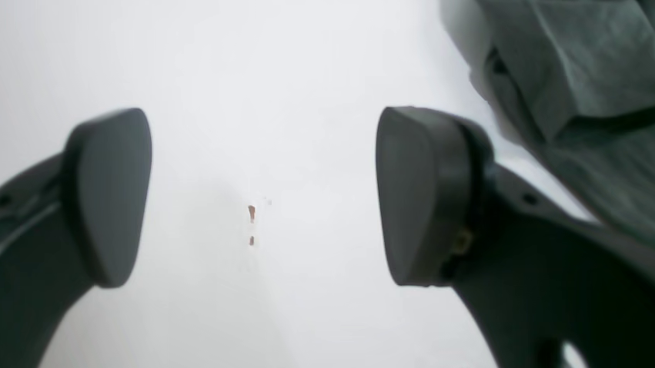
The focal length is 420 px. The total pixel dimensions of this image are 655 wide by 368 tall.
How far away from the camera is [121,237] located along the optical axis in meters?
0.09

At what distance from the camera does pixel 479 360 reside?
20.2 cm

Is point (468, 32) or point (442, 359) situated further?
point (468, 32)

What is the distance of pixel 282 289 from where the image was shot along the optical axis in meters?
0.21

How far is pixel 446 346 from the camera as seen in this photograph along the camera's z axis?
8.02 inches

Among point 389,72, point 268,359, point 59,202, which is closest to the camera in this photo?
point 59,202

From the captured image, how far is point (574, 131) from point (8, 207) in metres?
0.26

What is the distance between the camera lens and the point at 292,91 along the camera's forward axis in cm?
27.1

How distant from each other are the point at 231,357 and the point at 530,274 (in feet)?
0.52

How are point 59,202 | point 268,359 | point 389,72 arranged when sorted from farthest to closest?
point 389,72, point 268,359, point 59,202

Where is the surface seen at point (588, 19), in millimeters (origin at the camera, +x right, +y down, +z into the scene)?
(141, -90, 241)

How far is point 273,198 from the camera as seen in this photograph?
23.6 centimetres

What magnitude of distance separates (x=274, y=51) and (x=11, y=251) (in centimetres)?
24.8

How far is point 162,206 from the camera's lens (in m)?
0.23

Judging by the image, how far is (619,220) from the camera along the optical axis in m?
0.23

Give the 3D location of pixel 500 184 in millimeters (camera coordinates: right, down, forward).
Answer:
(32, 0, 82)

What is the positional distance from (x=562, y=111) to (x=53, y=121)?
0.992ft

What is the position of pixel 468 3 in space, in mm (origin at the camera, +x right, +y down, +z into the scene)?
(101, -132, 312)

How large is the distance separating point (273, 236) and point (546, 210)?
0.545 ft

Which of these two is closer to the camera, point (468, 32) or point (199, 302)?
point (199, 302)

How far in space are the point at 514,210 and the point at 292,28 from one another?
25.8cm

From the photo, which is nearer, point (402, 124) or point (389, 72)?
point (402, 124)

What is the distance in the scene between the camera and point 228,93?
269mm
